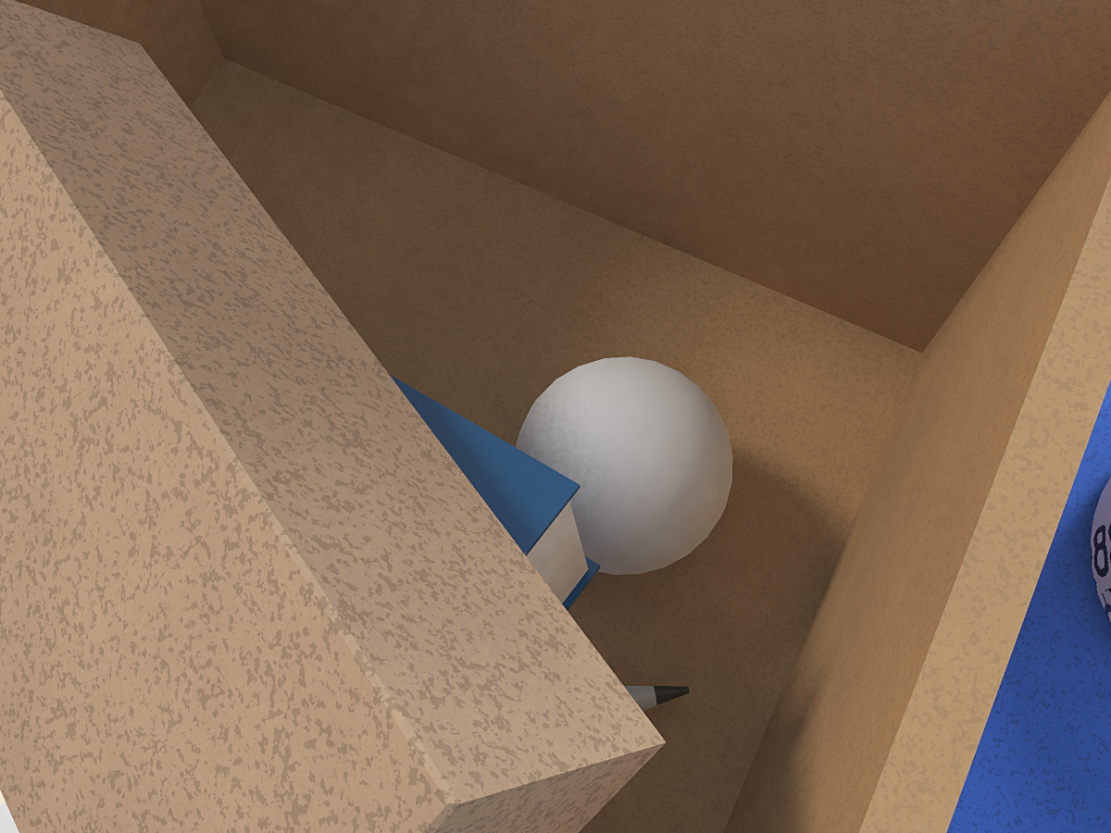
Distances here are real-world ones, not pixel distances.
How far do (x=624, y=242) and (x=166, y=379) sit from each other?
0.220 m

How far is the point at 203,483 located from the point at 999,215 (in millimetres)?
200

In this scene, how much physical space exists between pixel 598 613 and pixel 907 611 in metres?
0.149

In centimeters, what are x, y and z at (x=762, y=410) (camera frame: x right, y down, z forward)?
(6.0, -0.2, 36.9)

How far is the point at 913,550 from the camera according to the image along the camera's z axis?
0.764ft

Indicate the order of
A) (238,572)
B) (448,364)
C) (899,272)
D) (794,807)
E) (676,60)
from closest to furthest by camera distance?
(238,572) → (794,807) → (676,60) → (899,272) → (448,364)

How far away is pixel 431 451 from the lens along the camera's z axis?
0.215 m

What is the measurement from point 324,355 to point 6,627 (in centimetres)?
6.8

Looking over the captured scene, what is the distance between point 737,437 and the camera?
366mm

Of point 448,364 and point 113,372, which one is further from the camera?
point 448,364

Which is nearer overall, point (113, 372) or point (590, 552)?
point (113, 372)

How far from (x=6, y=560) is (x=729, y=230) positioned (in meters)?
0.220

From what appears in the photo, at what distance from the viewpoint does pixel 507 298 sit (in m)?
0.381

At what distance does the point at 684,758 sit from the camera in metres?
0.338

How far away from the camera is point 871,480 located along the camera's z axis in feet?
1.166

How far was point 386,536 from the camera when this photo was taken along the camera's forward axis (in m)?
0.186

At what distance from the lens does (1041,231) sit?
0.251 meters

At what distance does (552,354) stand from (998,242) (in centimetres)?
13.0

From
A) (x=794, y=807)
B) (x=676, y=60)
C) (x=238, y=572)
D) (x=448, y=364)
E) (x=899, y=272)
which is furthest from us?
(x=448, y=364)

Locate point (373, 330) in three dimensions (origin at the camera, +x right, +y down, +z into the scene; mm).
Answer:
(-54, -26, 378)

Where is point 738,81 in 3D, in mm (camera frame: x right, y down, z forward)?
(43, -78, 295)

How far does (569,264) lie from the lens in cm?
38.5
